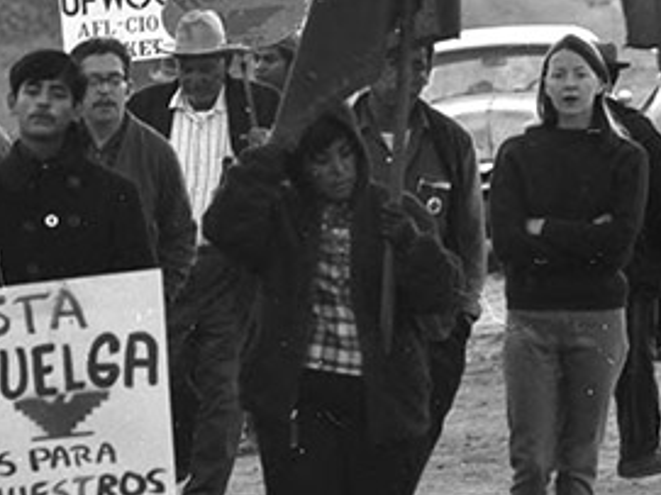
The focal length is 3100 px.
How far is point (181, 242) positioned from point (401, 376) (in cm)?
244

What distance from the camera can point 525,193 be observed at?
10.2 m

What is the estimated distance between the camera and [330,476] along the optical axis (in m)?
8.64

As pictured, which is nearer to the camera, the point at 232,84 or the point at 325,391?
the point at 325,391

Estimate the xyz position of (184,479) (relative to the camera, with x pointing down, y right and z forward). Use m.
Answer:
(0.96, -0.61, 12.87)

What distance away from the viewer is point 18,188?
8770 mm

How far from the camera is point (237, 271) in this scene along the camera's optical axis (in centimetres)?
941

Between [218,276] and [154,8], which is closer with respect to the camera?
[218,276]

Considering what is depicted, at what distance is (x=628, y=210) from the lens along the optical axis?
10092mm

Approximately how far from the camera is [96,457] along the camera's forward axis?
8.51 meters

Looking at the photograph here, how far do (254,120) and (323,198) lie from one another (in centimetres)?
399

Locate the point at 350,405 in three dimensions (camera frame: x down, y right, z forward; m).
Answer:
(0.44, 0.05, 8.66)

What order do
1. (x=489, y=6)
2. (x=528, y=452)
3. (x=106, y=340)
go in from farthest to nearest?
(x=489, y=6) → (x=528, y=452) → (x=106, y=340)

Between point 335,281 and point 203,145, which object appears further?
point 203,145

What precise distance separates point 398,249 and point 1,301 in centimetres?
111

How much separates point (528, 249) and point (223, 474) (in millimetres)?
2559

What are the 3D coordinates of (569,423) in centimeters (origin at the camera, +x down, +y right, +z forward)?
(58, 79, 1028)

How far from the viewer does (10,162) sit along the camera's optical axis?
8.83 metres

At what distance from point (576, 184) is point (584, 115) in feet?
0.76

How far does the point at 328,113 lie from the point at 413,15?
0.43m

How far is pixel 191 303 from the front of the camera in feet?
39.5

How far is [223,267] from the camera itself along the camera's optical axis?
12.2 meters

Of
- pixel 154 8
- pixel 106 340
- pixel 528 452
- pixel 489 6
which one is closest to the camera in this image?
pixel 106 340
